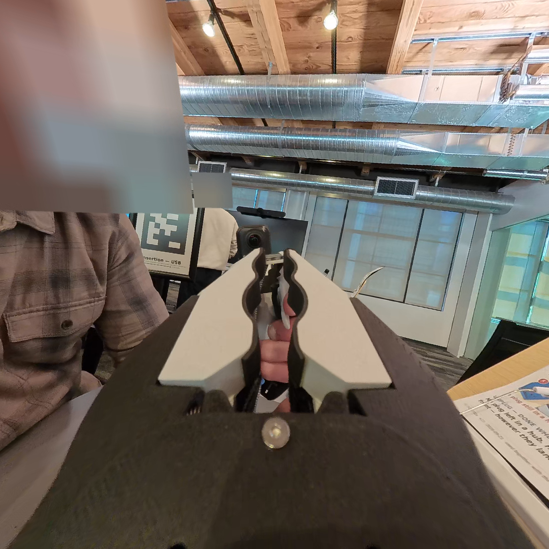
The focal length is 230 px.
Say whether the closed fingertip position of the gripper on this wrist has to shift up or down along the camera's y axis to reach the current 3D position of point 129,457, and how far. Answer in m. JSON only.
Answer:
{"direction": "down", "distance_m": 0.051}

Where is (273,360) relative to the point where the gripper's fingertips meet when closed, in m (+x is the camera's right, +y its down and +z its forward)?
(-0.001, 0.097, 0.066)

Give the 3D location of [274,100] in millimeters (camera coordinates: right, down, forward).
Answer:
(2, -1934, 2560)

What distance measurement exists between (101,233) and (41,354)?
0.186 metres

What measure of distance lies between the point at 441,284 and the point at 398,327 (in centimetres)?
122.1

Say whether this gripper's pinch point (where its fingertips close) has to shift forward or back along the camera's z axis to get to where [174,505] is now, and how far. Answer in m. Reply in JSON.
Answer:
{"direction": "back", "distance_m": 0.112}

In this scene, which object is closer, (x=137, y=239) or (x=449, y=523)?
(x=449, y=523)

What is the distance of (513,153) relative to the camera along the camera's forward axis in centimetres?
262.3

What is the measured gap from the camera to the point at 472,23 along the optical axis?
2.047m

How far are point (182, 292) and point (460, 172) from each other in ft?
14.556

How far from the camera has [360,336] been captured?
77mm

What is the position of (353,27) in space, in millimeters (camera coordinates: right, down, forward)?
(777, -2424, 2264)

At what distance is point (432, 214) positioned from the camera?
4.730 meters

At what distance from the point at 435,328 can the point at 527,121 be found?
3608 millimetres

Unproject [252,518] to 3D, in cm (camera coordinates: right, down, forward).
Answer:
(-0.4, 4.1, 3.9)

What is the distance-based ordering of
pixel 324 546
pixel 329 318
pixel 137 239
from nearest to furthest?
pixel 324 546 < pixel 329 318 < pixel 137 239

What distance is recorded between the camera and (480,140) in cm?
271.6

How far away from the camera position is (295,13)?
7.326 feet

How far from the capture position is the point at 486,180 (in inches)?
162.23

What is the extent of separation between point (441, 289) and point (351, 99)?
4054 millimetres

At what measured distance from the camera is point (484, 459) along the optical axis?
170 millimetres

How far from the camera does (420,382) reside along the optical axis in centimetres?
6.4

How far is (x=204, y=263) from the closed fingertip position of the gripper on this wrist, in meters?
1.532

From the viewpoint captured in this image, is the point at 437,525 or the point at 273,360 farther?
the point at 273,360

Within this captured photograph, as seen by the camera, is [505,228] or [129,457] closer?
[129,457]

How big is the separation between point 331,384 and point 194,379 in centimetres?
3.8

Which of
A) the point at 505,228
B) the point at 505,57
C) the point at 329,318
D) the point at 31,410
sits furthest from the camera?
the point at 505,228
